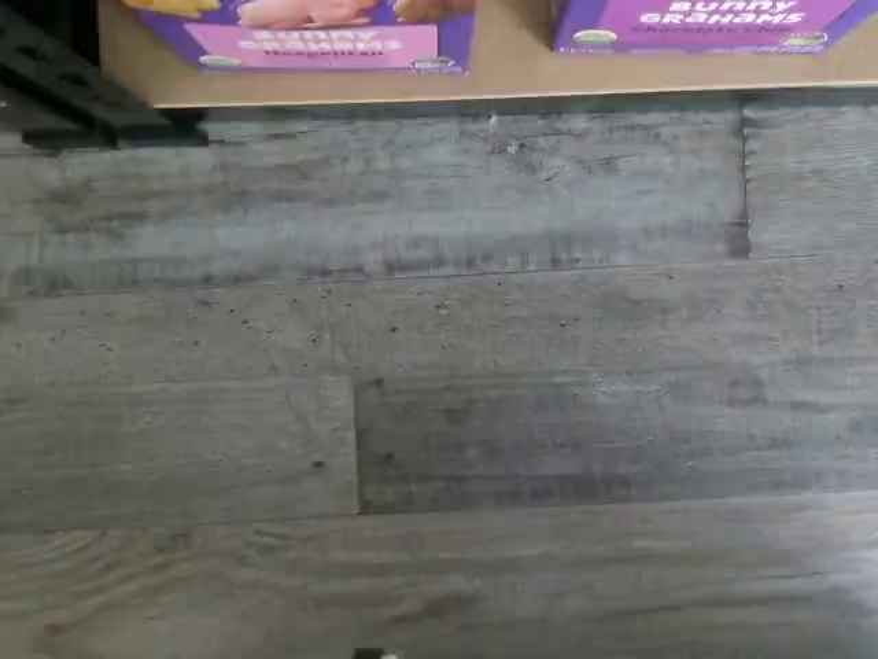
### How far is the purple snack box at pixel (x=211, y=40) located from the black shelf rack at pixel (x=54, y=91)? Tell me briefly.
Just about 8.6 centimeters.

